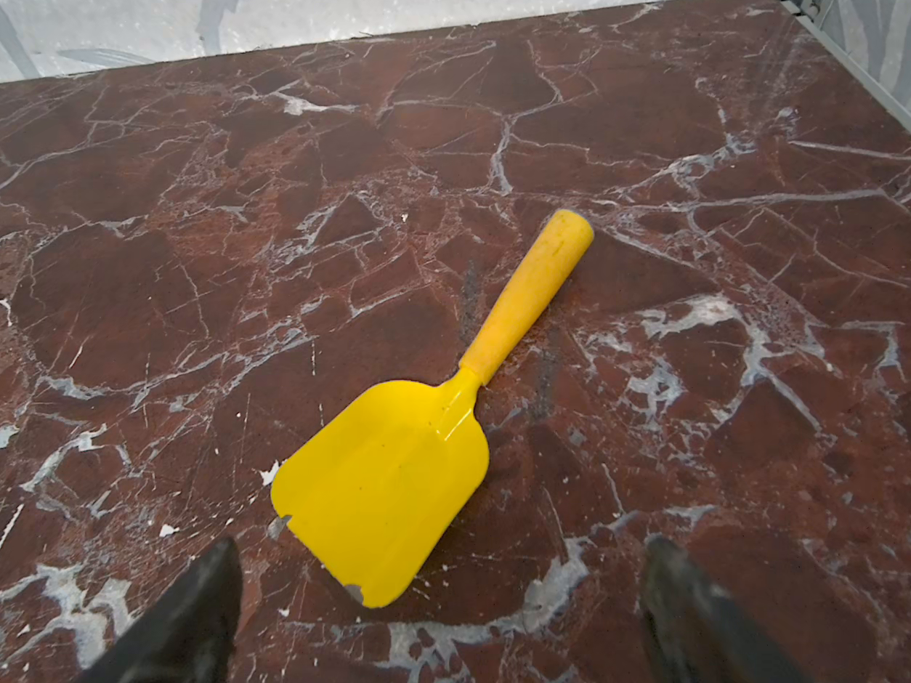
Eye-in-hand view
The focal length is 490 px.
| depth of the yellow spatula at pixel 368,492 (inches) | 8.3 |
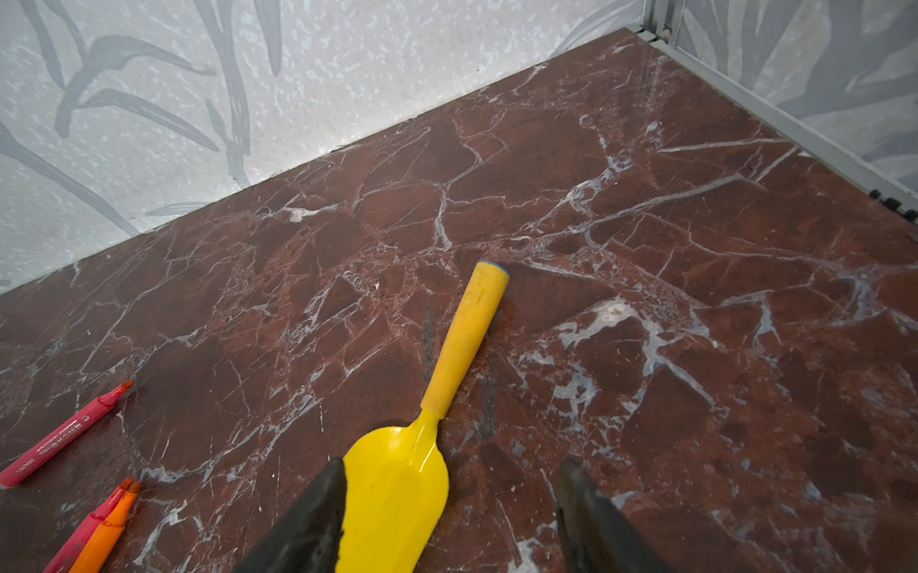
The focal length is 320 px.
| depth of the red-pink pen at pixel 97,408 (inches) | 11.6 |
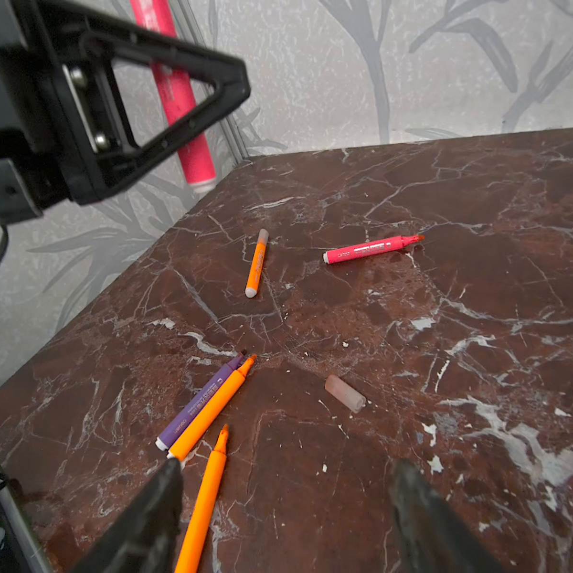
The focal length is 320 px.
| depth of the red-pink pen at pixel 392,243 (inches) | 15.6 |
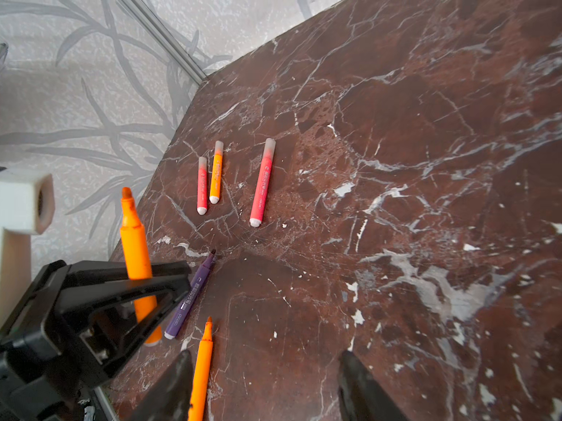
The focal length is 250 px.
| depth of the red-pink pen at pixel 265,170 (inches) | 13.7 |
